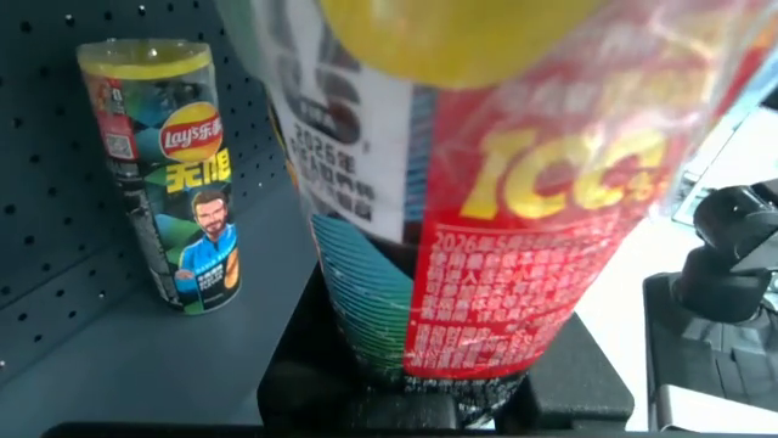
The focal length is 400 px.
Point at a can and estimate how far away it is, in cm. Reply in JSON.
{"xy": [150, 79], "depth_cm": 22.6}
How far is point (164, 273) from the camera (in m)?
0.298
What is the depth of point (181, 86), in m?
0.240
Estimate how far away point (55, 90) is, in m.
0.243
